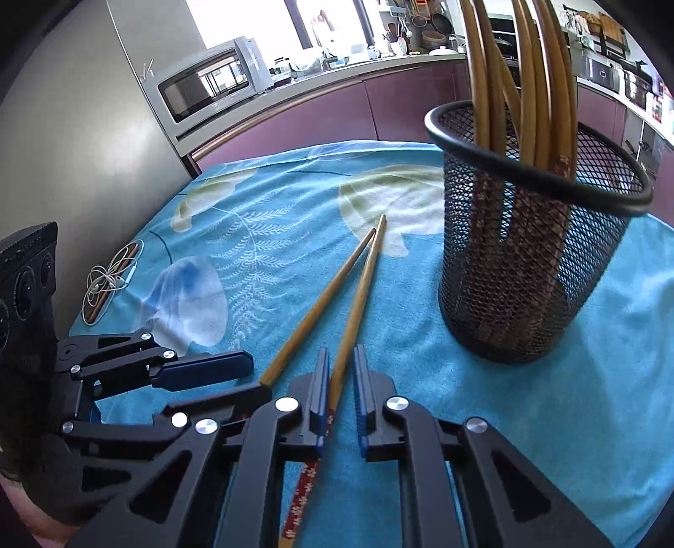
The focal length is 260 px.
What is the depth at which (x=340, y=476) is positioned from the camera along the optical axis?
0.093 metres

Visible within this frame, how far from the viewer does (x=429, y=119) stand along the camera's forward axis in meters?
0.069

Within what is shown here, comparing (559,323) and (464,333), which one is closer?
(559,323)

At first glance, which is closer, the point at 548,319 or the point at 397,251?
the point at 548,319

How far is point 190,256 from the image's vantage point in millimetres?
238

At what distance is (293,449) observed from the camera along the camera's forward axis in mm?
63

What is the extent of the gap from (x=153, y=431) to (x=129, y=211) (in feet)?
1.612

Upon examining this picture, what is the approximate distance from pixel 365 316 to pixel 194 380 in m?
0.101

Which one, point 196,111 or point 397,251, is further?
point 196,111

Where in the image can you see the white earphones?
(110,280)

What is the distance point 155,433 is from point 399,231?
7.04 inches

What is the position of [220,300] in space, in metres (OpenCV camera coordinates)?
(-0.089, 0.006, 0.182)

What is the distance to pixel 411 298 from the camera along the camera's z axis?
0.460 ft

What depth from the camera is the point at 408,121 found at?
3.421ft

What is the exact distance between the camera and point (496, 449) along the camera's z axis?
0.051 m

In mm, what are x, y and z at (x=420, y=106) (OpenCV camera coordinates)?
(434, -987, 1060)

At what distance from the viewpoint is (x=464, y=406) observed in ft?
0.318

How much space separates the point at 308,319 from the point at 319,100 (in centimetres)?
82.7
